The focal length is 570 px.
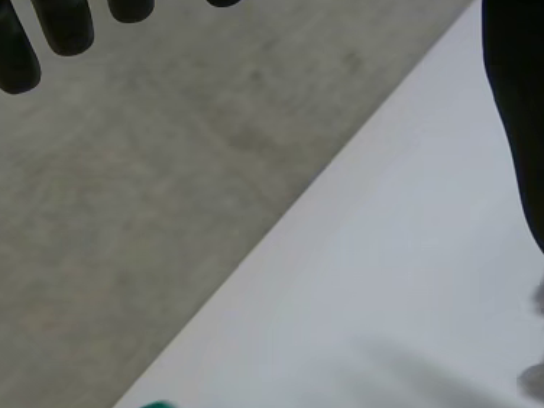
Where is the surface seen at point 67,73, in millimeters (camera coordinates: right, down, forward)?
(-242, -155, 662)

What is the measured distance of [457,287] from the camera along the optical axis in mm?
381

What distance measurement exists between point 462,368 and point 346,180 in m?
0.377

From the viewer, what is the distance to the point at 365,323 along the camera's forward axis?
0.427 m

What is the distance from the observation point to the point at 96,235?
2.240ft

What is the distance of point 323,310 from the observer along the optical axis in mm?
486

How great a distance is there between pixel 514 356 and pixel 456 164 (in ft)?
0.767

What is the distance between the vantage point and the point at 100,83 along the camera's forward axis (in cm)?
67.5

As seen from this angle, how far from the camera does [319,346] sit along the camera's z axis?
446 mm

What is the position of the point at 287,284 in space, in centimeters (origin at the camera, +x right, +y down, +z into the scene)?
(1.5, 8.2, 57.9)

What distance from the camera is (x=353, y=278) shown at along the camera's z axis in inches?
19.29

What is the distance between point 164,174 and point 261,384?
32.9 cm

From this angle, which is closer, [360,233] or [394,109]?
[360,233]

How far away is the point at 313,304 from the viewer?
1.661 ft

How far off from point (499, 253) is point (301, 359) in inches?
6.75

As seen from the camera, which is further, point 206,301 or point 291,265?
point 206,301

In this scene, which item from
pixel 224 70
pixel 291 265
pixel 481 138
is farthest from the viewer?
pixel 224 70

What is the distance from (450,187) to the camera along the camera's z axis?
483 mm

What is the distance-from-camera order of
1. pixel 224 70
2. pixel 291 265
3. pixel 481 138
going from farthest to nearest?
1. pixel 224 70
2. pixel 291 265
3. pixel 481 138

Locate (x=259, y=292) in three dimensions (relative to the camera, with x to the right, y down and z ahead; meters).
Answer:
(-0.014, 0.097, 0.619)

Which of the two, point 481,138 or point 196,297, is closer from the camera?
point 481,138

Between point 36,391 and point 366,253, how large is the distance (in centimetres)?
44.5

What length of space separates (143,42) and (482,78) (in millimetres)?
389
